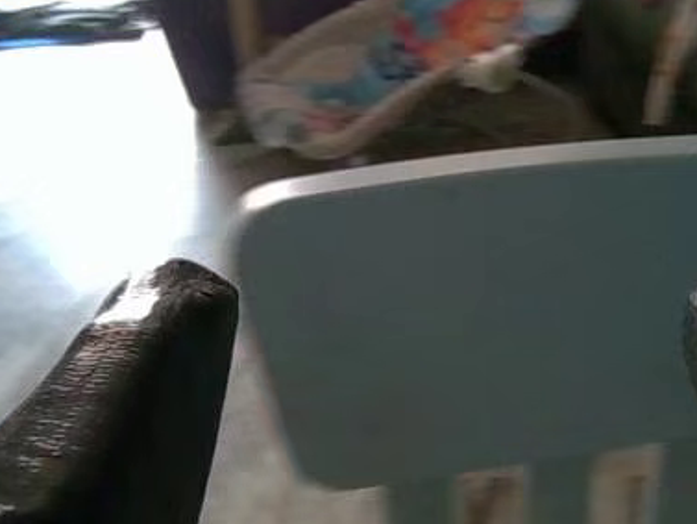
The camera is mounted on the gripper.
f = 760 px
Give an estimate of the distance between the spot at (429, 287) and the spot at (522, 504). I need it in metres. Reply in plain English.
It's about 0.171 m.
Of the spot at (522, 504) and the spot at (679, 163), which has the smaller depth? Reply in plain English.
Going with the spot at (679, 163).
Guess how far the spot at (429, 287) is from the lens. I need it in metres. Reply in plain English.
0.361 m.
the spot at (237, 508) further from lens than the spot at (566, 417)
Return a boolean.
True
So how far away from us is the spot at (477, 184) in this picture (metres)? Reply in plain English.
The spot at (477, 184) sits about 0.342 m away.
From this vantage point, how far off is the spot at (542, 8) (metres)? Reply in plain English.
The depth is 1.287 m.
